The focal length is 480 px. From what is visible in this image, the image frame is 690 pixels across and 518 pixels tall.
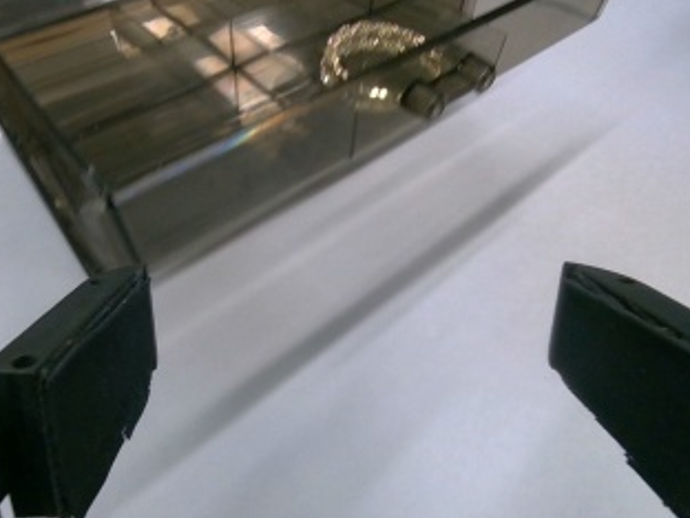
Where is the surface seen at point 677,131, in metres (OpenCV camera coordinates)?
(0.188, -0.072, 0.289)

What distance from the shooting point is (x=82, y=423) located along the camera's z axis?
6.5 centimetres

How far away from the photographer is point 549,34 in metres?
0.19

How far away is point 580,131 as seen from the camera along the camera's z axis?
0.28m

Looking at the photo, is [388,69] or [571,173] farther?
[571,173]

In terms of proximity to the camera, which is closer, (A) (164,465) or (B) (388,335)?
(A) (164,465)

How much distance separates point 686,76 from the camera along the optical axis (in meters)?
0.33

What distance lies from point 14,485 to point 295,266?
156 millimetres

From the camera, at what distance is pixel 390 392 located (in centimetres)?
17.8

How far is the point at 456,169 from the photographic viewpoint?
25.9 cm

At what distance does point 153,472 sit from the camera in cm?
15.4

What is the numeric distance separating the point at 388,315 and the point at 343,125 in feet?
0.29

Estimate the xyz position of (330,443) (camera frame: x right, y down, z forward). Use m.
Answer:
(-0.005, 0.064, 0.165)

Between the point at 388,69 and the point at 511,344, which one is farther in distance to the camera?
the point at 511,344

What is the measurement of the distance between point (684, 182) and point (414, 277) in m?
0.16

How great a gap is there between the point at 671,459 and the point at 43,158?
16.6cm

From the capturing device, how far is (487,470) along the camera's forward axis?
16.4cm
